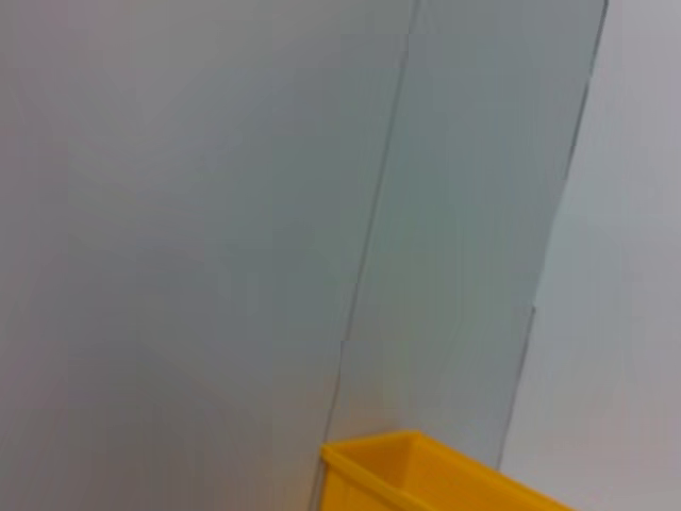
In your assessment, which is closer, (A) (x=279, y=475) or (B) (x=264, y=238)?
(B) (x=264, y=238)

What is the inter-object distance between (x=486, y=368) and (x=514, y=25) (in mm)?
391

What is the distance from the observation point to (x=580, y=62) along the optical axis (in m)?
0.792

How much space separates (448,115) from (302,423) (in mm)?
307

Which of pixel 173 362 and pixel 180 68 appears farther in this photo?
pixel 173 362

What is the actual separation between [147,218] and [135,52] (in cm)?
9.6

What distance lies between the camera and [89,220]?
0.373 meters

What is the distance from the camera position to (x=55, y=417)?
384 mm

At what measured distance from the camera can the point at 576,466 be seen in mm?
846

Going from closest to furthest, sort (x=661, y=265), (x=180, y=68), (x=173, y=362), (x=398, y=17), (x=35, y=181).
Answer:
1. (x=35, y=181)
2. (x=180, y=68)
3. (x=173, y=362)
4. (x=398, y=17)
5. (x=661, y=265)

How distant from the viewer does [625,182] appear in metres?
0.816

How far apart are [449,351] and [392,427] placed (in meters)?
0.110

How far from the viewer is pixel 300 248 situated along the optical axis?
498 millimetres

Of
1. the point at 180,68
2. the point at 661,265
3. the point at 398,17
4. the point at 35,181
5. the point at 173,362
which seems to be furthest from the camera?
the point at 661,265

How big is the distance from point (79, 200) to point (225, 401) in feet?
0.611

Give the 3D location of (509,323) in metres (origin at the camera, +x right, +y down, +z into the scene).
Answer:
(0.218, 0.080, 0.806)

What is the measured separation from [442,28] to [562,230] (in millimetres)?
388

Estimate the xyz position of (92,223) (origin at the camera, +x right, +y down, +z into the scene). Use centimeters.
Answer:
(-13.8, -2.1, 37.4)

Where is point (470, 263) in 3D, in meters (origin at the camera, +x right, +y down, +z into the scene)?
(0.148, 0.005, 0.698)

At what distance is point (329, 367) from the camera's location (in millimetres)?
555

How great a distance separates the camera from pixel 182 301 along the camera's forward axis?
0.430 metres

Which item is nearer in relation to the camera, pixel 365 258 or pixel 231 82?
pixel 231 82

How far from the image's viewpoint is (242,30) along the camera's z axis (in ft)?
1.373
